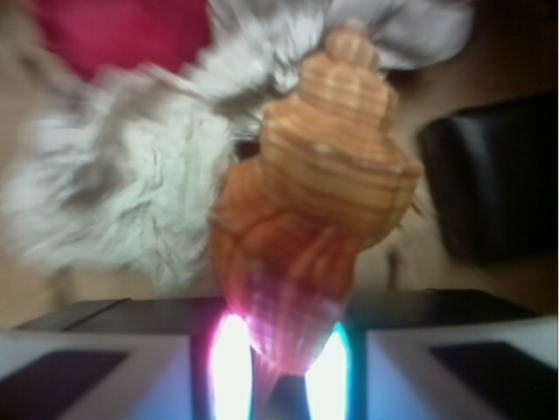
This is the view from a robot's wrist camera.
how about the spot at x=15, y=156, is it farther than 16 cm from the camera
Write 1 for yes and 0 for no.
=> 0
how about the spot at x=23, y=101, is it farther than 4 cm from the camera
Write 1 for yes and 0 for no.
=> 1
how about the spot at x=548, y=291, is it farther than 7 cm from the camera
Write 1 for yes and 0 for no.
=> 1
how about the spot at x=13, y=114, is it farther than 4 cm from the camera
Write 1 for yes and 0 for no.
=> 1
